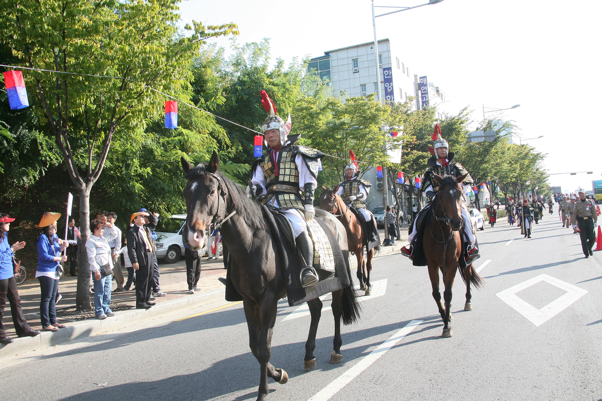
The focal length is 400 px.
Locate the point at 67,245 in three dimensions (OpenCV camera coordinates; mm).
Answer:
(-4542, 879, 7777)

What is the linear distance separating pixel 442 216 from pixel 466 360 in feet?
7.30

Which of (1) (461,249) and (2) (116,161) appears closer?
(1) (461,249)

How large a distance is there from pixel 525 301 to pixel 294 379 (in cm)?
489

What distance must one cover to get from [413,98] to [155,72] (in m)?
20.0

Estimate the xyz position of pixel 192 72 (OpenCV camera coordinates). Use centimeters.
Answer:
(-490, -577, 1805)

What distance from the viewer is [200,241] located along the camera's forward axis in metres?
3.06

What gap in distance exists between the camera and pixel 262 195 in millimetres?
4984

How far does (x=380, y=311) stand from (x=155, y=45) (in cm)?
662

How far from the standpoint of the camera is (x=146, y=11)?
7.79 metres

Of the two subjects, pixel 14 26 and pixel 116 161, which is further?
pixel 116 161

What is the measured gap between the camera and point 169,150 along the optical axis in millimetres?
14398

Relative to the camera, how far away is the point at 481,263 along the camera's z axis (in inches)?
476

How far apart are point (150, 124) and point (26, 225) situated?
386 inches

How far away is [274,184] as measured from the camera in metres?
4.69

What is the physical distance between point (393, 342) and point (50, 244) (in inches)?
229

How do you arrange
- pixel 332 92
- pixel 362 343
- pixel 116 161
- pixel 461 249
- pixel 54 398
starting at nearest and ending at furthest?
pixel 54 398, pixel 362 343, pixel 461 249, pixel 116 161, pixel 332 92

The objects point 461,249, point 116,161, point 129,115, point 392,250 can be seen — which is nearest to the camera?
point 461,249

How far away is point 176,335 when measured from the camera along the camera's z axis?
6297 mm

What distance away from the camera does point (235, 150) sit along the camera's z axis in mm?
19703

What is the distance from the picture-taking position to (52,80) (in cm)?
725

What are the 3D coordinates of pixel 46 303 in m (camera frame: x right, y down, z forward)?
(-4.18, 1.69, 6.55)

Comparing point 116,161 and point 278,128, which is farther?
point 116,161
